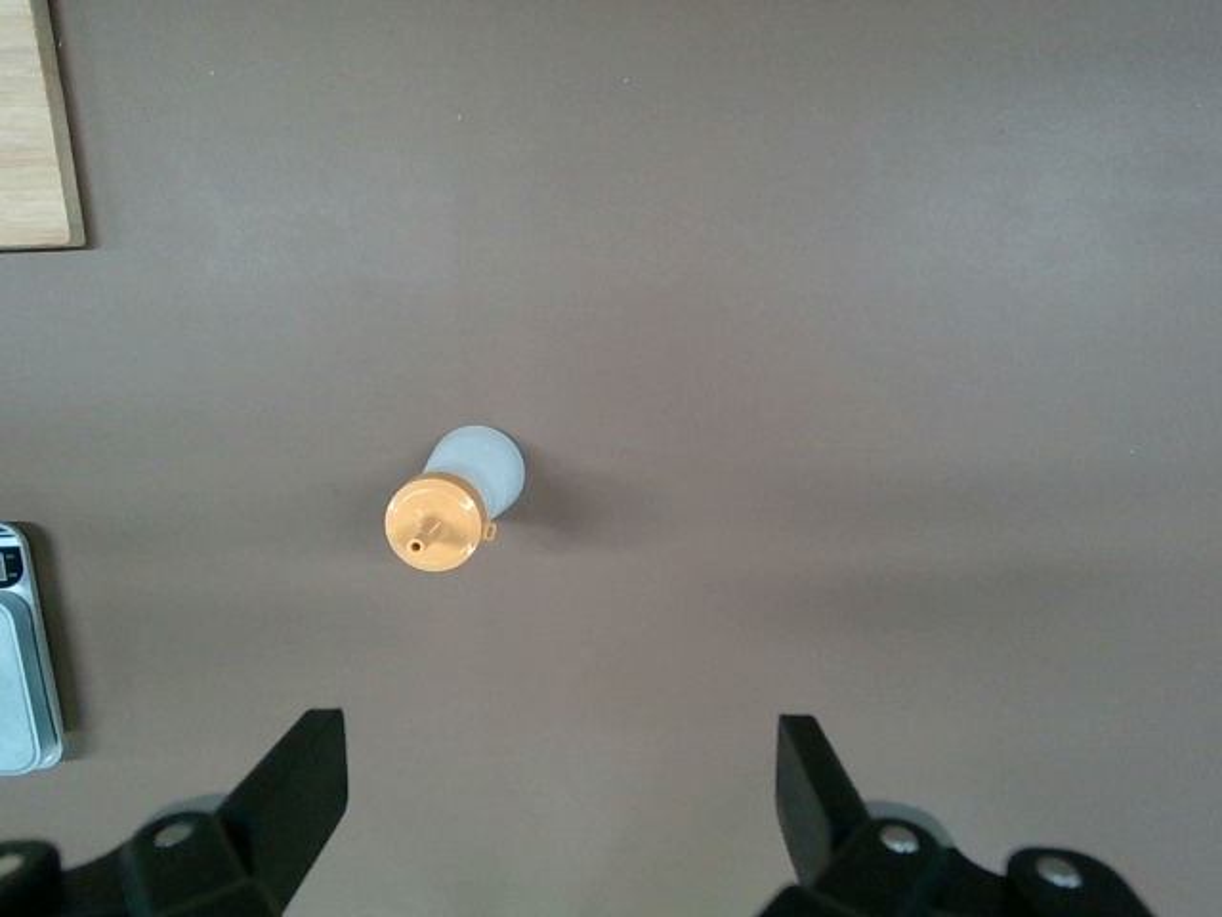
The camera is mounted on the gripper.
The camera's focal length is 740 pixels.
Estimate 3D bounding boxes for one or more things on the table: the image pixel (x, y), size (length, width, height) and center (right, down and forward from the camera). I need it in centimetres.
- bottle with orange cap: [440, 518], [6.0, 5.6, 18.3], [-9.0, 2.0, 46.9] cm

